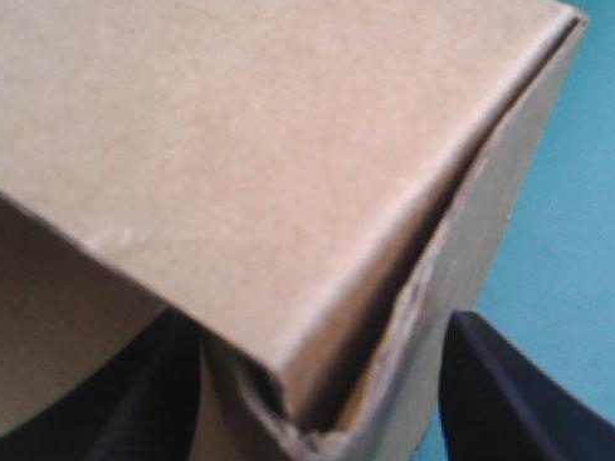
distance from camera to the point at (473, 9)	11.5 centimetres
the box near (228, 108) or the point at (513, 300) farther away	The point at (513, 300)
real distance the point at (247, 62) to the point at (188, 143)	2.1 centimetres
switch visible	No
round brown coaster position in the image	Not in frame
